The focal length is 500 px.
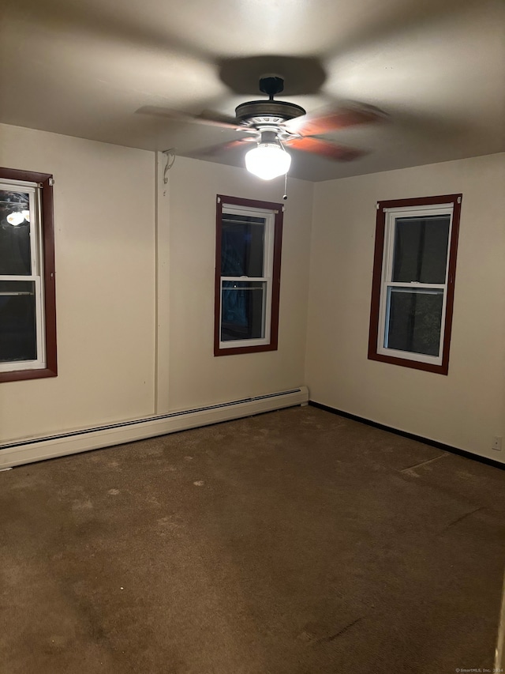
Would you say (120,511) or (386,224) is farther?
(386,224)

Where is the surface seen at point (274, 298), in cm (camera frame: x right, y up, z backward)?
(23, 42, -540)

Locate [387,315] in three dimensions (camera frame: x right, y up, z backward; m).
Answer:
(1.34, 0.21, -4.98)

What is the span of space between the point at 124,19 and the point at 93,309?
255cm

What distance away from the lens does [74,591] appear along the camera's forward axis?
244 cm

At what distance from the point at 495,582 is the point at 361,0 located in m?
2.77

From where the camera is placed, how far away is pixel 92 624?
2.24m

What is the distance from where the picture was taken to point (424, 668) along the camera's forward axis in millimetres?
2057

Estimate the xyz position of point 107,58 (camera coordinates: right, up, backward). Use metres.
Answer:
(-0.68, 1.31, -2.36)

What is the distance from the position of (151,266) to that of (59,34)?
2.43 m

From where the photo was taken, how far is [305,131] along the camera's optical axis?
348cm

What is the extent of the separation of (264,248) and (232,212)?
22.3 inches

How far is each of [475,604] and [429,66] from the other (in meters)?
2.59

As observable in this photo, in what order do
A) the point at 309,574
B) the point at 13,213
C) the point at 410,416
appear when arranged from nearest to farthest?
the point at 309,574
the point at 13,213
the point at 410,416

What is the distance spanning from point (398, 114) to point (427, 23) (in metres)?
1.11

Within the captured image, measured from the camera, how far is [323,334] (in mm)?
5582

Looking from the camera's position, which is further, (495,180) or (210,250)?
(210,250)

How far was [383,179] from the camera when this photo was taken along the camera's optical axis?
4.81 m

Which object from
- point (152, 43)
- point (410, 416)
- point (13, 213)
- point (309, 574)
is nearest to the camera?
point (152, 43)

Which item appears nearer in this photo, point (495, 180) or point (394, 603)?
point (394, 603)

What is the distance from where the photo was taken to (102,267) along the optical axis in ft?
13.7

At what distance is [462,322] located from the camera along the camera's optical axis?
4.27m

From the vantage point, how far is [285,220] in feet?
17.6
